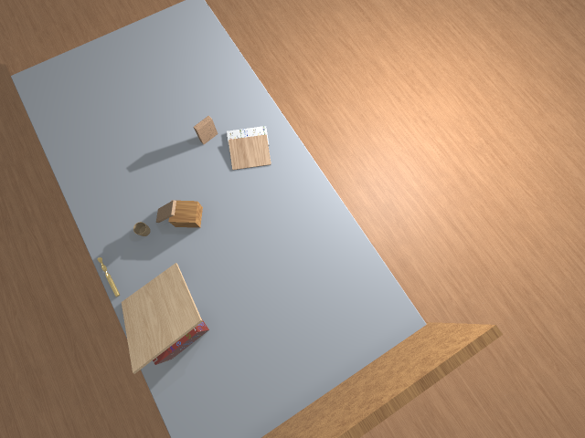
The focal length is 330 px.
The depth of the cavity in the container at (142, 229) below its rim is 1.3 inches.
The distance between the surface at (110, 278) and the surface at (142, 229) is 6.2 inches.
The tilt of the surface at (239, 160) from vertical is 82 deg.
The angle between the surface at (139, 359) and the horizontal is 38 deg.
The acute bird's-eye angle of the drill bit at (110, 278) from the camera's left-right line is 57 deg.
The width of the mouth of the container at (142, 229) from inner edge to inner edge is 1.4 inches.
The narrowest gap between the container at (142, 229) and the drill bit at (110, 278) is 4.7 inches.
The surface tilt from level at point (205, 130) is 89 deg.
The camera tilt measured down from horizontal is 74 deg.
